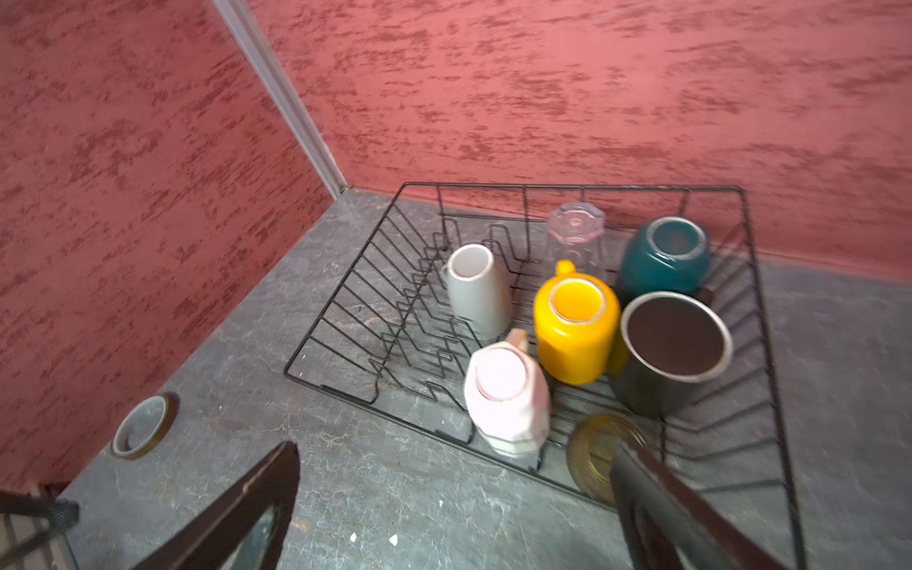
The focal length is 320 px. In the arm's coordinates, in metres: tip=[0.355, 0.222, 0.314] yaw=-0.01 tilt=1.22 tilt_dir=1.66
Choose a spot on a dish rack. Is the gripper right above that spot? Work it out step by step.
Dish rack: at (384, 349)
Going straight down, the gripper lands at: (534, 549)
Gap right in the picture: about -0.182 m
Gap up in the picture: about 0.231 m
Picture right, in the arm's axes = (cos(yaw), sin(yaw)) = (cos(-0.01), sin(-0.01)) = (1.000, -0.010)
Picture up, in the arm's axes = (-sin(yaw), cos(yaw)) = (0.010, 1.000)
Move = gap right * picture right + gap up * picture up = -0.182 * (1.000, -0.010) + 0.231 * (0.010, 1.000) = (-0.180, 0.233) m
Target = tip + move = (0.355, 0.222) + (-0.180, 0.233) = (0.175, 0.455) m
Length of the move = sqrt((-0.180)^2 + 0.233^2) = 0.294 m
Lined up (within 0.02 m)? 0.294 >= 0.02, so no
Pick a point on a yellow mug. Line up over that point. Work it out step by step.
Yellow mug: at (577, 307)
Going straight down, the gripper lands at: (534, 549)
Gap right in the picture: about 0.082 m
Gap up in the picture: about 0.159 m
Picture right, in the arm's axes = (cos(yaw), sin(yaw)) = (cos(-0.01), sin(-0.01)) = (1.000, -0.010)
Picture up, in the arm's axes = (-sin(yaw), cos(yaw)) = (0.010, 1.000)
Move = gap right * picture right + gap up * picture up = 0.082 * (1.000, -0.010) + 0.159 * (0.010, 1.000) = (0.084, 0.158) m
Target = tip + move = (0.355, 0.222) + (0.084, 0.158) = (0.439, 0.380) m
Length of the move = sqrt(0.084^2 + 0.158^2) = 0.179 m
Lined up already (within 0.02 m)? 0.179 >= 0.02, so no
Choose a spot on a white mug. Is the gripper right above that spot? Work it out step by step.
White mug: at (508, 400)
Going straight down, the gripper lands at: (534, 549)
Gap right in the picture: about 0.006 m, after correcting for the viewing angle (in raw pixels, the point is left of the landing spot)
Gap up in the picture: about 0.080 m
Picture right, in the arm's axes = (cos(yaw), sin(yaw)) = (cos(-0.01), sin(-0.01)) = (1.000, -0.010)
Picture up, in the arm's axes = (-sin(yaw), cos(yaw)) = (0.010, 1.000)
Move = gap right * picture right + gap up * picture up = 0.006 * (1.000, -0.010) + 0.080 * (0.010, 1.000) = (0.007, 0.080) m
Target = tip + move = (0.355, 0.222) + (0.007, 0.080) = (0.362, 0.302) m
Length of the move = sqrt(0.007^2 + 0.080^2) = 0.080 m
Lined up (within 0.02 m)? 0.080 >= 0.02, so no
